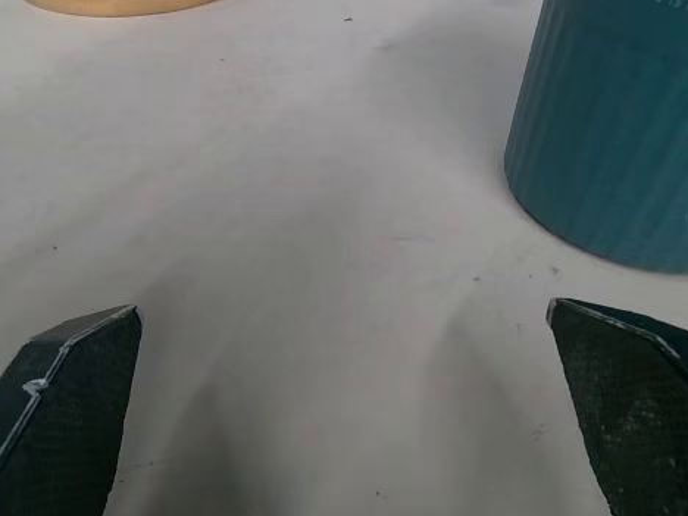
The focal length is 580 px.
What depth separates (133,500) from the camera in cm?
9.5

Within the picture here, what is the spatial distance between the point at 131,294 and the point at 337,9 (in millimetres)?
170

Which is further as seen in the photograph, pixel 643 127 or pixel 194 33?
pixel 194 33

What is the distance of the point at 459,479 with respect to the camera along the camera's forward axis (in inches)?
4.03

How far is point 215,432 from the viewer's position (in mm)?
105

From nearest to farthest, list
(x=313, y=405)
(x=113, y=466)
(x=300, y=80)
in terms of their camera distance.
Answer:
(x=113, y=466)
(x=313, y=405)
(x=300, y=80)

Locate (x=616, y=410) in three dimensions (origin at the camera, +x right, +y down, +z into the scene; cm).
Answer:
(3.7, 2.1, 8.3)

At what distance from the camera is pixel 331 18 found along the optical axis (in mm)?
239

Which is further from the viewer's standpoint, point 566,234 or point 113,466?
point 566,234

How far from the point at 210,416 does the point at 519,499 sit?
0.056m

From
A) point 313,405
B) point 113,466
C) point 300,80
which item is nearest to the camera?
point 113,466

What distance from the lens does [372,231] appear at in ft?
0.483

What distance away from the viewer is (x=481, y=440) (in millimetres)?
108

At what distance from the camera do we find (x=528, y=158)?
15.2 centimetres

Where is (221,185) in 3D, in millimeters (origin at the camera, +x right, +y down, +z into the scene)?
(-34, -20, 157)

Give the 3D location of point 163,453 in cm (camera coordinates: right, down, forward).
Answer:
(-3.2, 3.5, 10.1)

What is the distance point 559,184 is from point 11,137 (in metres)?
0.156

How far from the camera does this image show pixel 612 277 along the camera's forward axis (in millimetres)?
143

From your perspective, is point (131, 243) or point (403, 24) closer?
point (131, 243)

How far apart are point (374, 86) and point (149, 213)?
0.302ft

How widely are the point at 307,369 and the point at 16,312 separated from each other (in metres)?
0.066

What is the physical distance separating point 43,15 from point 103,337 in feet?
0.698

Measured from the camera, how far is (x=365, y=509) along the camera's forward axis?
9.8 centimetres
